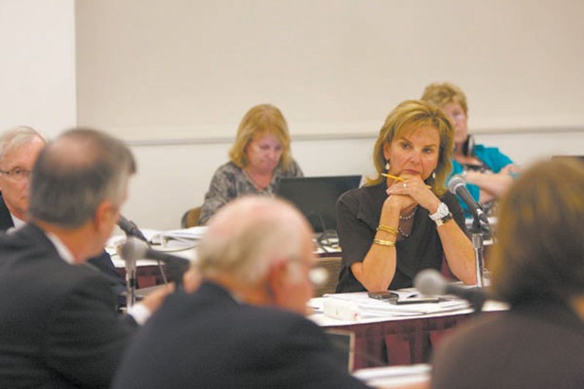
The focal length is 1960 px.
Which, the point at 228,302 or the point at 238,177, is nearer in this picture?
the point at 228,302

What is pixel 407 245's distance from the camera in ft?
23.9

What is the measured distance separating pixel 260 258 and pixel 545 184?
492mm

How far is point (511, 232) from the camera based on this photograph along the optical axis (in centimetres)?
312

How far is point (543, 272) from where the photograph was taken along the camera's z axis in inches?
120

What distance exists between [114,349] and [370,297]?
2702 mm

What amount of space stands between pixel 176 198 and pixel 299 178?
3208mm

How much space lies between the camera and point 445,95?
40.3 feet

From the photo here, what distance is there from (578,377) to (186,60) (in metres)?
10.3

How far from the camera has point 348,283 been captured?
7.27m

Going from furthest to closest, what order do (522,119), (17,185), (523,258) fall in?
1. (522,119)
2. (17,185)
3. (523,258)

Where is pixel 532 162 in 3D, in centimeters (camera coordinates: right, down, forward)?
(40, -5, 328)

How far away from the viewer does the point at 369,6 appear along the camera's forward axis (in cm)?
1386

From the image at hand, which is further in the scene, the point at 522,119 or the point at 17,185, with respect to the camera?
the point at 522,119

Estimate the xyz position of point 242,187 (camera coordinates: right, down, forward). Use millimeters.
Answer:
(-292, -41, 11609)

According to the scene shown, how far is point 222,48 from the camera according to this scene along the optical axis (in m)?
13.3

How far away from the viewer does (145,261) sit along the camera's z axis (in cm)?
844

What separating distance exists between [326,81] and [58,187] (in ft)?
31.9

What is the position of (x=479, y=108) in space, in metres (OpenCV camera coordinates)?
(1.38, -0.63, 14.48)

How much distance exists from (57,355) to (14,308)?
0.13m

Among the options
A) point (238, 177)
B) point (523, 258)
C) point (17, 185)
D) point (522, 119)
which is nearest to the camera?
point (523, 258)

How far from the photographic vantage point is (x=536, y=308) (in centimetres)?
310

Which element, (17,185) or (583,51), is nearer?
(17,185)
